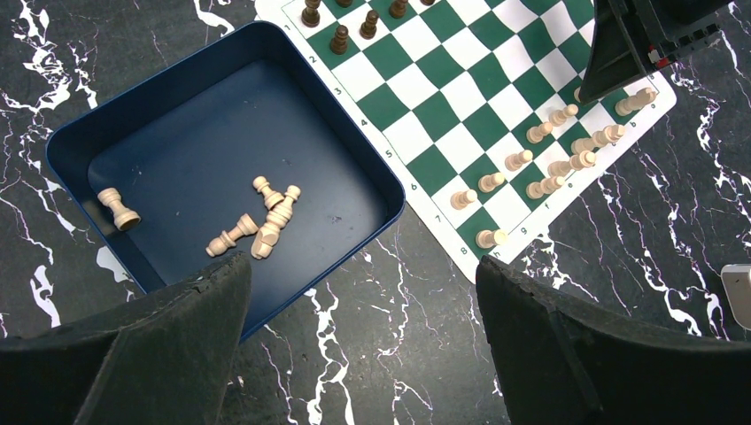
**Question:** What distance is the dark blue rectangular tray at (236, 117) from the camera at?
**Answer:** Estimated at 32.3 centimeters.

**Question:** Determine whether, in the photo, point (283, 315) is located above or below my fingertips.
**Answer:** Point (283, 315) appears below the fingertips in the photo.

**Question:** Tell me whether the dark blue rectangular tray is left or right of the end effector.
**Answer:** That's left.

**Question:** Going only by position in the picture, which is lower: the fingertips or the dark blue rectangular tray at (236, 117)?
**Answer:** In the picture, the fingertips appear lower than the dark blue rectangular tray at (236, 117).

